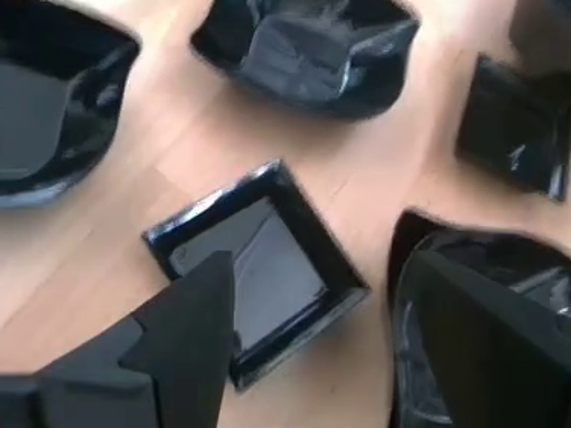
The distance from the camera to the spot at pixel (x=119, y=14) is 0.210 meters.
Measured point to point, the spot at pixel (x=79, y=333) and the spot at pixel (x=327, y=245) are 0.095 meters apart.
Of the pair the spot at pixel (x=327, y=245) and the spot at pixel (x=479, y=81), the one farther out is the spot at pixel (x=479, y=81).
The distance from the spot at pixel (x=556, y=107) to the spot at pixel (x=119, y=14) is 0.218 meters.
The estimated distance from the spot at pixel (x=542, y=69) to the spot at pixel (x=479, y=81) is 0.033 meters.
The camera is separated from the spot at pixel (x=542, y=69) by 0.249 meters.
